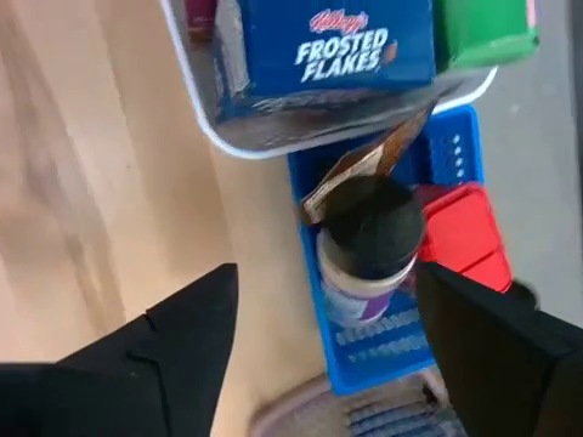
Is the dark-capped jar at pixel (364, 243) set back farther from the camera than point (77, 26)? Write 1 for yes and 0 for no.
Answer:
0
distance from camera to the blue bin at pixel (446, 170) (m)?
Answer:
Around 0.251 m.
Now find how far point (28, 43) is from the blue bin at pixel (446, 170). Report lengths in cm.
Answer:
Around 25.5 cm.
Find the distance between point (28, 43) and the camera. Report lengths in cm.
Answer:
Around 21.6 cm.
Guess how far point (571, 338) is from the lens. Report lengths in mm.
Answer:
Around 63 mm.
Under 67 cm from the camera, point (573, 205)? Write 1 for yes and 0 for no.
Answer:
1
